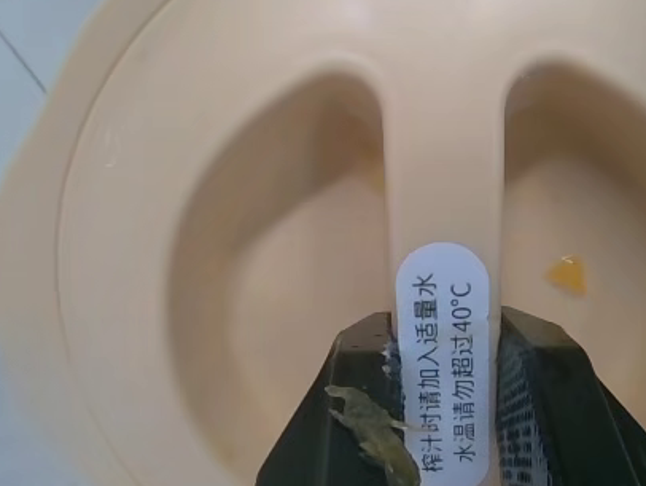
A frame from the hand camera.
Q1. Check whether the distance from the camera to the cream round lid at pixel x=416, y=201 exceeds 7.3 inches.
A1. No.

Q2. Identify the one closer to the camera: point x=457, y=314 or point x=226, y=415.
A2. Comparing point x=457, y=314 and point x=226, y=415, the smaller distance from the camera belongs to point x=457, y=314.

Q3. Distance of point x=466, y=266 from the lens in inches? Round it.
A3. The distance between the camera and point x=466, y=266 comes out to 3 inches.

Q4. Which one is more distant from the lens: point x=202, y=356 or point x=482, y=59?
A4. Of point x=202, y=356 and point x=482, y=59, the one with the larger depth is point x=202, y=356.

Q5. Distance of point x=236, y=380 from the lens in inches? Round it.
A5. Relative to the camera, point x=236, y=380 sits at a depth of 4 inches.

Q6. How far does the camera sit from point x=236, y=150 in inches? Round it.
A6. The distance between the lens and point x=236, y=150 is 4 inches.

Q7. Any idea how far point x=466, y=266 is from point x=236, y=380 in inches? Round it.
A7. A string stretched from point x=466, y=266 to point x=236, y=380 would measure 2 inches.

